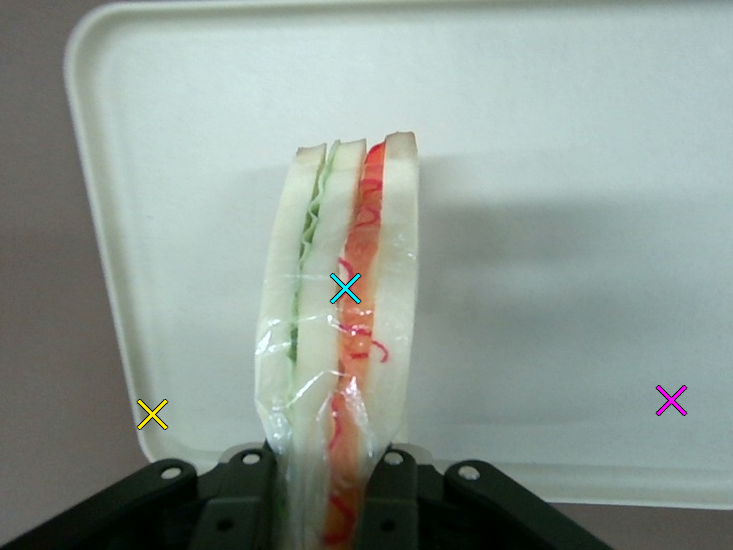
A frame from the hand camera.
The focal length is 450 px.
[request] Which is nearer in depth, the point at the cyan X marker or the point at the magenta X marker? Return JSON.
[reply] {"estimate": "point at the cyan X marker"}
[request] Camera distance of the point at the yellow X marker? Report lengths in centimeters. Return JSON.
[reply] {"estimate_cm": 27.9}
